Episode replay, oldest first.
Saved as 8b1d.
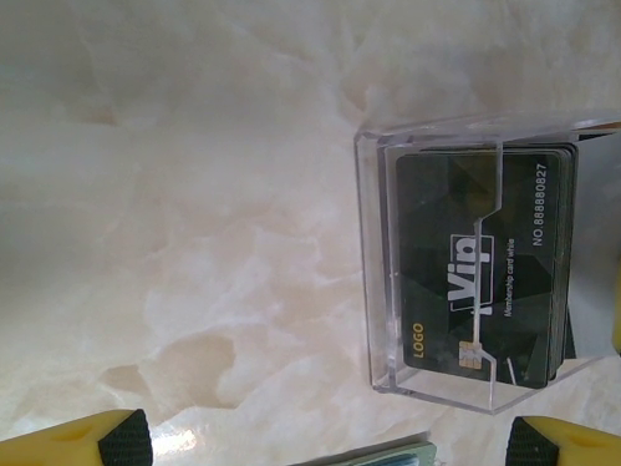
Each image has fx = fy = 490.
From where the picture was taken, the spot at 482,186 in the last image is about 16.1 cm away.
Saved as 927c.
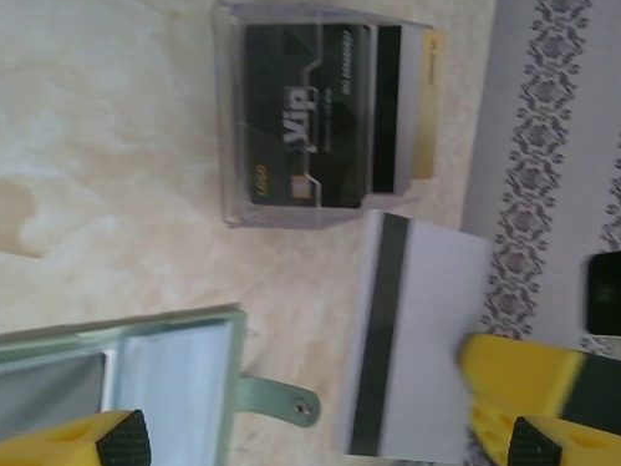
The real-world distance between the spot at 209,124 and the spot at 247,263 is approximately 8.0 cm.
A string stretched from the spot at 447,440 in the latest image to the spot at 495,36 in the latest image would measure 67.0 cm.
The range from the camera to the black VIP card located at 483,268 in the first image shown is 16.5 cm.
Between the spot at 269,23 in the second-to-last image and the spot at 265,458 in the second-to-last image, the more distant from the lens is the spot at 265,458 in the second-to-last image.
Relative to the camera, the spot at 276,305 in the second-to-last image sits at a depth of 16.4 cm.
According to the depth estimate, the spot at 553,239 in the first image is 15.4 cm from the camera.
